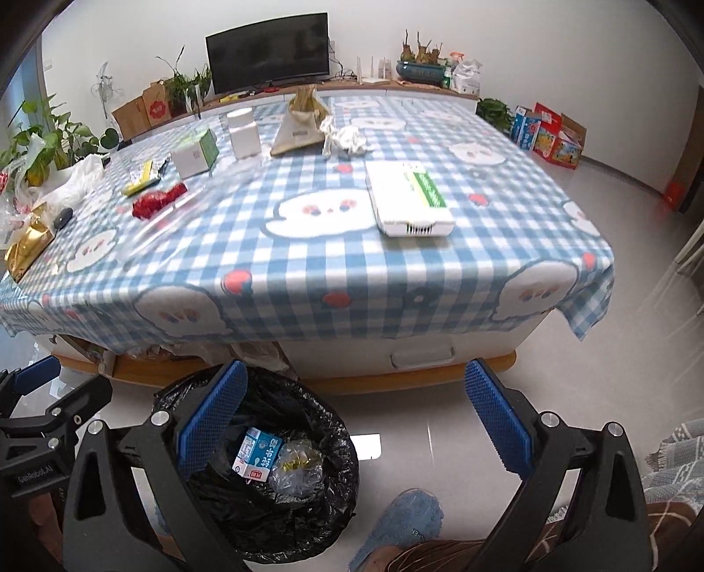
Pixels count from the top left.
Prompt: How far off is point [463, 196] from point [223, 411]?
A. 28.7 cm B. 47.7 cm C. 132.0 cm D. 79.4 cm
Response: A. 28.7 cm

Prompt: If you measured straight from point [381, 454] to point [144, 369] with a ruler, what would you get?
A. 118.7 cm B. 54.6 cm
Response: B. 54.6 cm

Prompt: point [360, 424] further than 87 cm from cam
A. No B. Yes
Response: A. No

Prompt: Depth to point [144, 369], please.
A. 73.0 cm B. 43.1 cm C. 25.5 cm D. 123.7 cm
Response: B. 43.1 cm

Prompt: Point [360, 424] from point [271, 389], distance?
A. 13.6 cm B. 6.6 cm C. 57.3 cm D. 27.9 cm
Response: D. 27.9 cm

